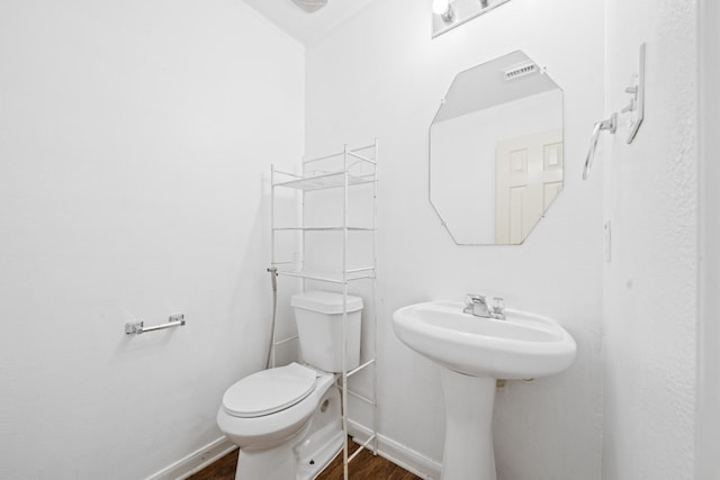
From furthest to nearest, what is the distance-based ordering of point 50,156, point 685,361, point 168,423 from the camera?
point 168,423 > point 50,156 > point 685,361

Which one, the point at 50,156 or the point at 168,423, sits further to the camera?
the point at 168,423

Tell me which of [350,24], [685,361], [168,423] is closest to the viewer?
[685,361]

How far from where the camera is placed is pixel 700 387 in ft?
0.93

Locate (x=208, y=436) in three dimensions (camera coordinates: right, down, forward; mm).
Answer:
(-764, 994, 1420)

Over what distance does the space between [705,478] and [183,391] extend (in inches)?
65.4

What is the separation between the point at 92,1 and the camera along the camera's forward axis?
110 cm

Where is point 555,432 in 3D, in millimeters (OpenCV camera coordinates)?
(727, 716, 1047)

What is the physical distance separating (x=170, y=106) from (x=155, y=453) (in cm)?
157

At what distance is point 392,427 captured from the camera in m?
1.46

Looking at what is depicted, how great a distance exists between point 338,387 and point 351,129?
4.93 ft

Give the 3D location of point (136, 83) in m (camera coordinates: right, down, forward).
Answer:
(-0.96, -0.67, 1.21)

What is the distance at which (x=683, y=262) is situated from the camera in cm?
33

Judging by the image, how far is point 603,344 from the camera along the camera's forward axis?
947 mm

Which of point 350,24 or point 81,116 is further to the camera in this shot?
point 350,24

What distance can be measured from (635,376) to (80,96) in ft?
6.18

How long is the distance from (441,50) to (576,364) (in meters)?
1.43

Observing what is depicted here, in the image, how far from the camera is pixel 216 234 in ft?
4.81

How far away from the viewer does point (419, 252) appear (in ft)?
4.54

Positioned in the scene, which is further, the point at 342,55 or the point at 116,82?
the point at 342,55

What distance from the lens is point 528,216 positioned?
111 centimetres

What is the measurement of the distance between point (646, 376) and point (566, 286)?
0.60m

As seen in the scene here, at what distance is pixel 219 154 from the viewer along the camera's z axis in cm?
148
